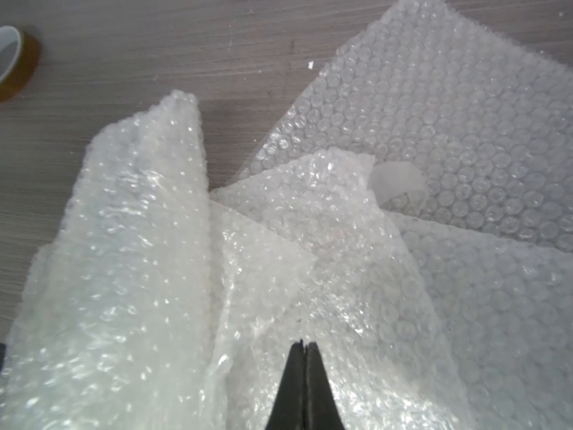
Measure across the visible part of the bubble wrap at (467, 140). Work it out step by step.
Real size ≈ 12.8 cm
Edge pixels: (449, 224), (492, 33)
Size in the image = √((492 - 449)² + (224 - 33)²) = 196 px
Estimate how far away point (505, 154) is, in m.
0.14
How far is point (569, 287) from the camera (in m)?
0.12
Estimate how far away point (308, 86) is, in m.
0.18
